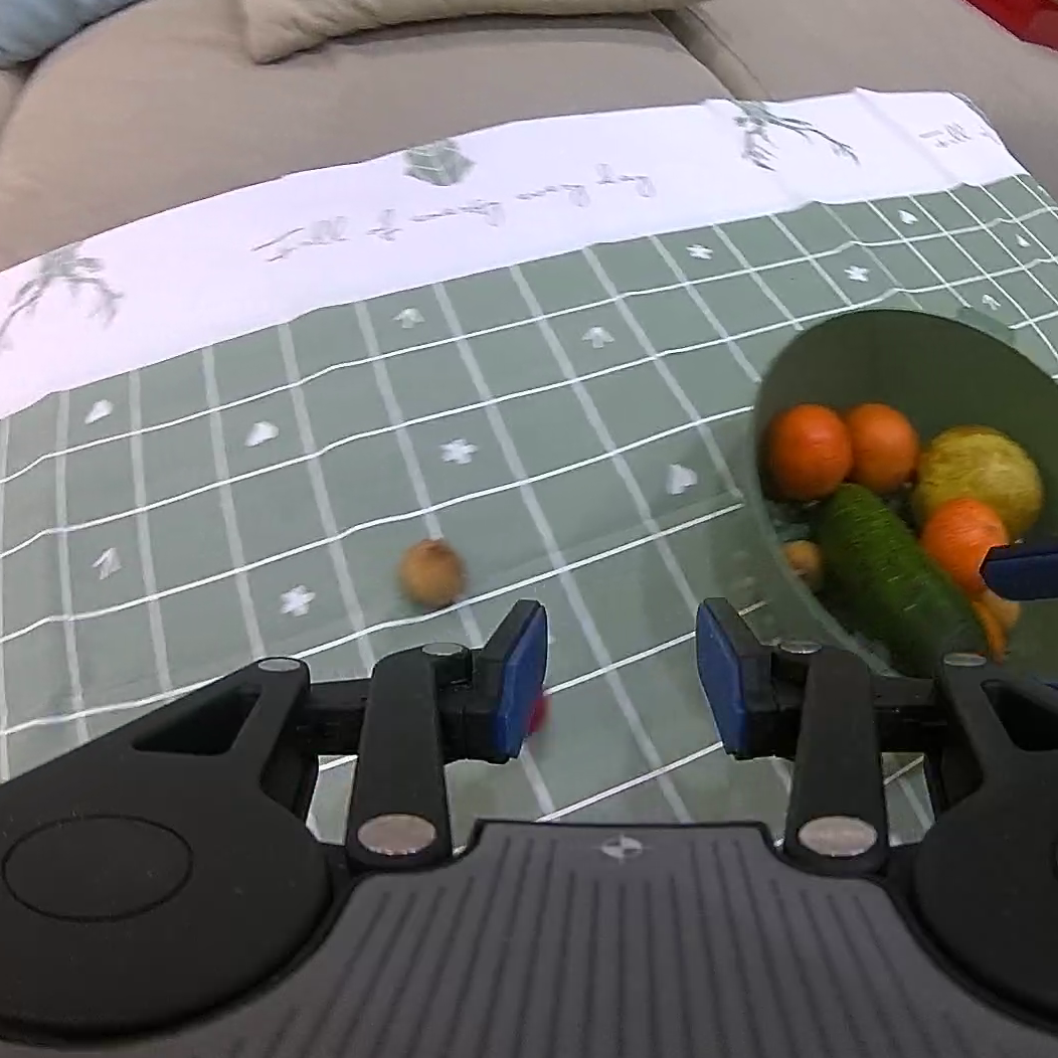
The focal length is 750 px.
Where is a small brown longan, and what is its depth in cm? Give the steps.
Pixel: (428, 572)
Edge pixels: (431, 539), (431, 607)
Size in the image = 607 − 539 = 68 px
Real size ≈ 2.8 cm
Distance from the camera = focal length × real size ÷ size in the image = 750 × 2.8 ÷ 68 = 30.9 cm
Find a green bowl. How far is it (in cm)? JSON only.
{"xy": [943, 372], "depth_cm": 35.1}
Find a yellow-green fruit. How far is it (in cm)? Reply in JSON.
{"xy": [977, 463], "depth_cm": 31.8}
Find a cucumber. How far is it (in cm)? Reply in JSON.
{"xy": [904, 603], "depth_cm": 25.1}
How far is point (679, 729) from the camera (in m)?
0.29
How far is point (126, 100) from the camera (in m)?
0.51
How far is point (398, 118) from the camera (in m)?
0.52
